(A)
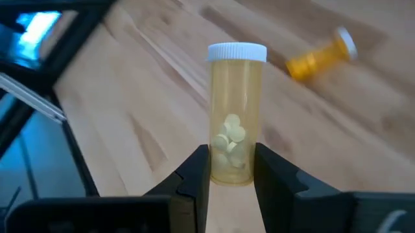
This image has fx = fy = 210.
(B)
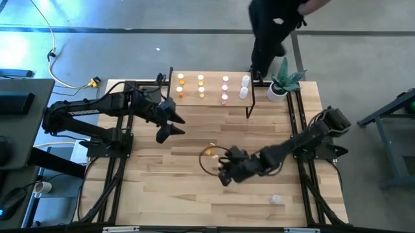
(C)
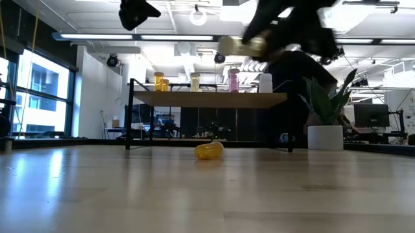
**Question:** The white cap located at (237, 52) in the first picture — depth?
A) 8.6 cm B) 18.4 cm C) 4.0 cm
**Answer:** A

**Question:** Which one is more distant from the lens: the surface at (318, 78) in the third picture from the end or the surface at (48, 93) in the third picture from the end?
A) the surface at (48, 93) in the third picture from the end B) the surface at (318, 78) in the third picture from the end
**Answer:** A

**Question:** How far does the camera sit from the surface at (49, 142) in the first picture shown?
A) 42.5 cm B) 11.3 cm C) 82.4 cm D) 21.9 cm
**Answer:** A

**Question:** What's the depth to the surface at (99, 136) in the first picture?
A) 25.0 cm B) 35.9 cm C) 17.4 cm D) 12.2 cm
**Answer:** B

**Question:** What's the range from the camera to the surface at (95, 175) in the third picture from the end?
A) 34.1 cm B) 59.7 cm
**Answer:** A

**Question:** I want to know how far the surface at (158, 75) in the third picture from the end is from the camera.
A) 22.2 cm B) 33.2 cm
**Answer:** B

